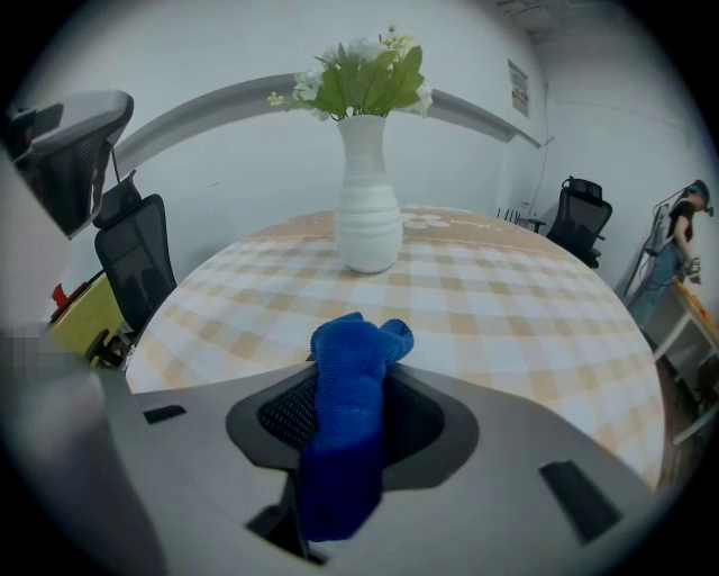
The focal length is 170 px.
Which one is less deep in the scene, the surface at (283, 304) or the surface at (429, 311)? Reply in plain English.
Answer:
When the surface at (283, 304) and the surface at (429, 311) are compared by distance to the camera, the closer is the surface at (429, 311).
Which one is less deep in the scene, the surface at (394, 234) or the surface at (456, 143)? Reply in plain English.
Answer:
When the surface at (394, 234) and the surface at (456, 143) are compared by distance to the camera, the closer is the surface at (394, 234).
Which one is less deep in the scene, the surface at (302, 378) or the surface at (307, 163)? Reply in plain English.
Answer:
When the surface at (302, 378) and the surface at (307, 163) are compared by distance to the camera, the closer is the surface at (302, 378).
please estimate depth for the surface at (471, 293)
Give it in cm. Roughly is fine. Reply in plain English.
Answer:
Judging by eye, the surface at (471, 293) is 20cm from the camera.
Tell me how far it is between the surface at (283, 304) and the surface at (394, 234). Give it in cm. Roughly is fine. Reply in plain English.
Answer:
Measured point to point, the surface at (283, 304) and the surface at (394, 234) are 17cm apart.
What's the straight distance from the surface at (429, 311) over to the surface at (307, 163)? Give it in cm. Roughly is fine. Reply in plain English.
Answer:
Between the surface at (429, 311) and the surface at (307, 163), the distance is 114cm.
